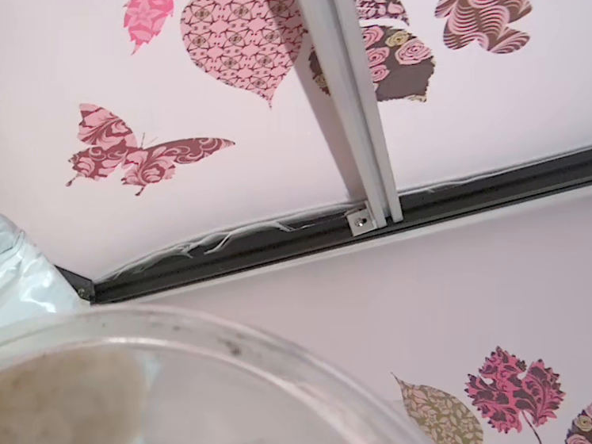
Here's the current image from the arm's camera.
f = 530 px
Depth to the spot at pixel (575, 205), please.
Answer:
It's roughly 75.1 cm from the lens.
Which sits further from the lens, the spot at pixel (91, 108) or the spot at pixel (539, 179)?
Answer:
The spot at pixel (539, 179) is further away.
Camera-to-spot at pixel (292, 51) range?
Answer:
Roughly 46.1 cm.
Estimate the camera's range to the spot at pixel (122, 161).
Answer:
I'd say 55.1 cm.
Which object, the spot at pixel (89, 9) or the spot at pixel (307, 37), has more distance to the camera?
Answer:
That's the spot at pixel (307, 37).
